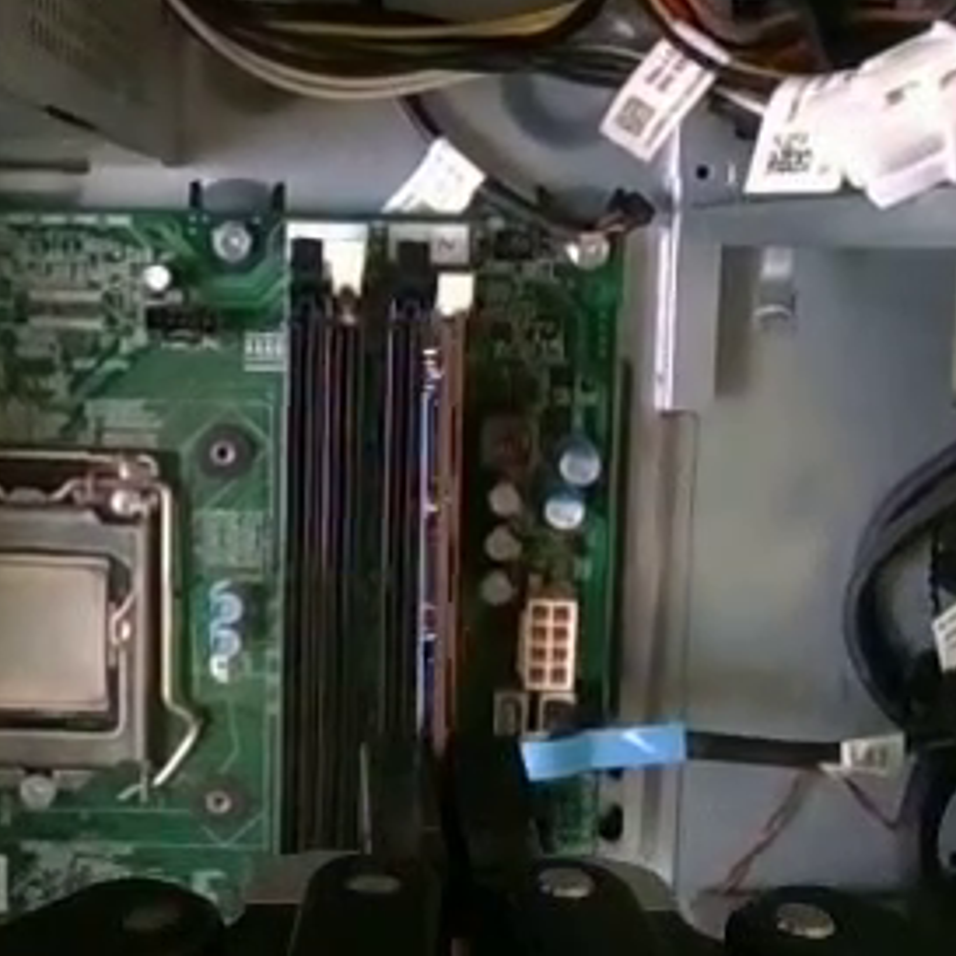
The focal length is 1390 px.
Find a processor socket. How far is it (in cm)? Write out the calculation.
Position in the image: (54, 628)
Edges: (51, 452), (64, 766)
Apparent size = √((64 − 51)² + (766 − 452)²) = 314 px
Physical size ≈ 6.6 cm
Depth = focal length × physical size ÷ apparent size = 1390 × 6.6 ÷ 314 = 29.2 cm
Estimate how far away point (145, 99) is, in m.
0.247
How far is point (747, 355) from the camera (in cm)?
29.9
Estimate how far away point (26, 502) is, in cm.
28.4
